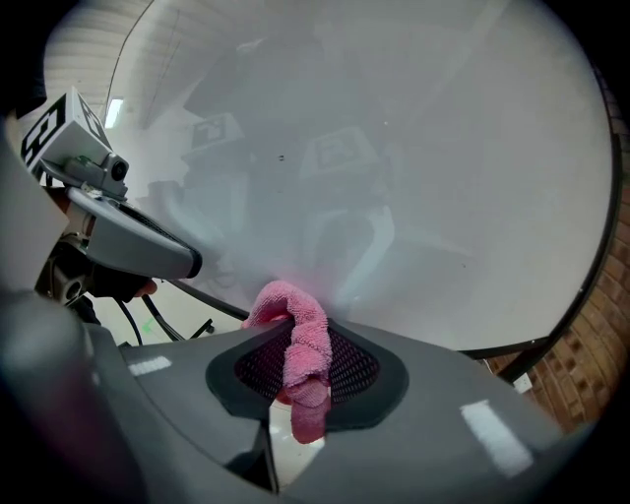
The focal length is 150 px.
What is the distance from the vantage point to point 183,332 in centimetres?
92.8

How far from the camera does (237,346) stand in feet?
0.200

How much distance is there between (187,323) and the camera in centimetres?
92.5
